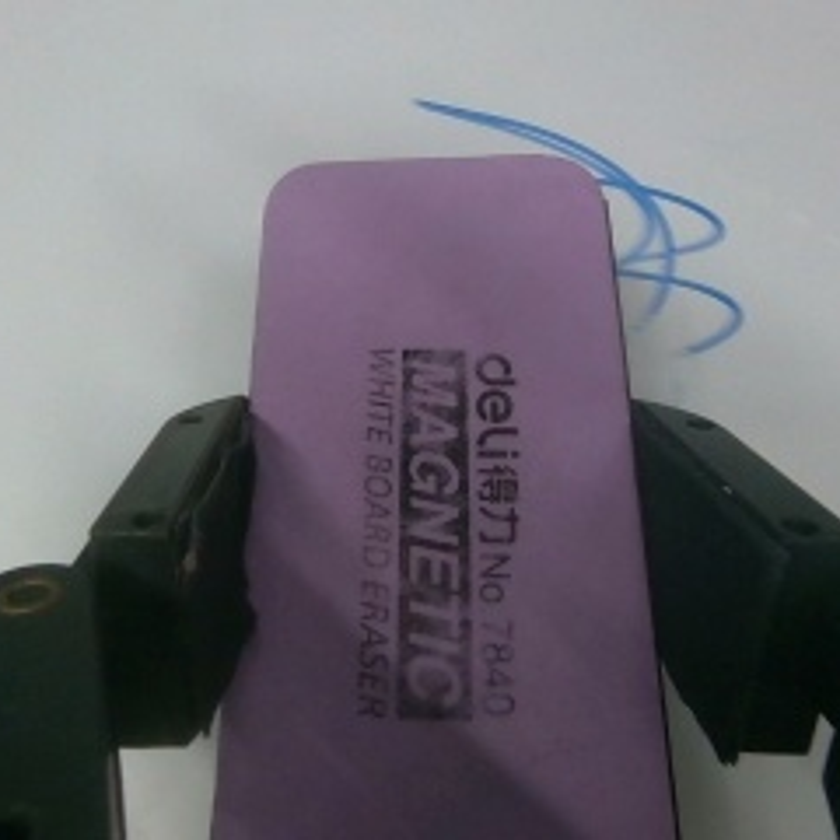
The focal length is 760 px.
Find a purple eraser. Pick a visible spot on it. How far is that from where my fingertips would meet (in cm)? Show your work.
Where the fingertips would meet: at (419, 463), depth ≈ 11.2 cm
Purple eraser: at (446, 708), depth ≈ 7.8 cm
Forward = object depth − fingertip depth = 7.8 − 11.2 = -3.4 cm
Right of the fingertips ≈ 0.0 cm
Down from the fingertips ≈ 2.3 cm
Distance = √(forward² + right² + down²) = √((-3.4)² + 0.0² + 2.3²) = 4.1 cm
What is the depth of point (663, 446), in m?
0.081
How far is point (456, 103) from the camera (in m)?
0.154
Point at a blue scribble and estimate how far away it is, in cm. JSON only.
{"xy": [652, 257], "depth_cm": 13.8}
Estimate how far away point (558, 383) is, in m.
0.086
